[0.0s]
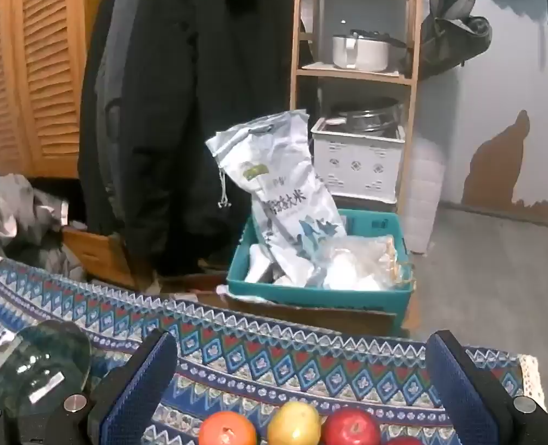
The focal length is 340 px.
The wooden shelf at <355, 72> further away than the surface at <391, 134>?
nope
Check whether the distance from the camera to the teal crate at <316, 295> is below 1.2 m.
yep
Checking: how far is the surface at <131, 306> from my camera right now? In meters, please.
0.533 m
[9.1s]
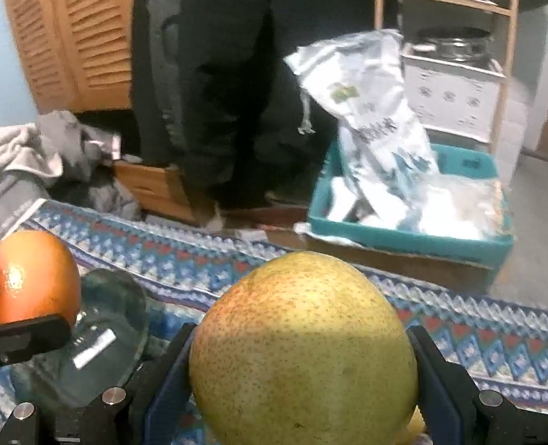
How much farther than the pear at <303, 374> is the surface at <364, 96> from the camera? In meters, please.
0.478 m
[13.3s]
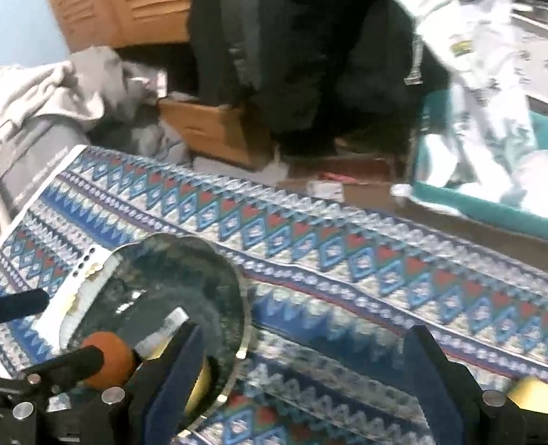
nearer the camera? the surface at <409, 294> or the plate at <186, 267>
the surface at <409, 294>
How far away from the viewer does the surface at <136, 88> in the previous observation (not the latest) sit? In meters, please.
0.691 m
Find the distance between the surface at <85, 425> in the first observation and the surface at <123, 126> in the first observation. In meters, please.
0.689 m
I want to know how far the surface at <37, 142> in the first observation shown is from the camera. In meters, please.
0.897 m
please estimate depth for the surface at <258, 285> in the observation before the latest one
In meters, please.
0.094 m
